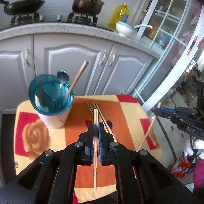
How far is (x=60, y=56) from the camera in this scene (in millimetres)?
444

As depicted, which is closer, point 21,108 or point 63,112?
point 63,112

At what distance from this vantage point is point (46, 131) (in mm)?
268

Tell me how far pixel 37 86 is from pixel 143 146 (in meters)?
0.449

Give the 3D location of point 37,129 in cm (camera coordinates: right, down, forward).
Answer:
(-21.1, 9.2, 25.9)

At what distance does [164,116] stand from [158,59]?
759 millimetres

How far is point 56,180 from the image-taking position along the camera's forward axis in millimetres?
37

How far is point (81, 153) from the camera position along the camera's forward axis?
0.069m

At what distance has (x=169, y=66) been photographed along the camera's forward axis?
2.486ft

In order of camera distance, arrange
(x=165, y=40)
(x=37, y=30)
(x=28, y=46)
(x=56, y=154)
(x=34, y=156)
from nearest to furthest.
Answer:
1. (x=56, y=154)
2. (x=34, y=156)
3. (x=37, y=30)
4. (x=28, y=46)
5. (x=165, y=40)

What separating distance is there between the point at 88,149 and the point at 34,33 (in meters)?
0.501

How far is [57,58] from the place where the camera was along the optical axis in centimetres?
44.5

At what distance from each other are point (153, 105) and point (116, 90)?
38.3 centimetres

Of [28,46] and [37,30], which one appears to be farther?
[28,46]

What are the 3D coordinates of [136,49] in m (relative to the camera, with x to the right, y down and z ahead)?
(0.249, -0.369, 0.574)

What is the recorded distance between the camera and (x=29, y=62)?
0.379 meters

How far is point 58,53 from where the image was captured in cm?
42.7
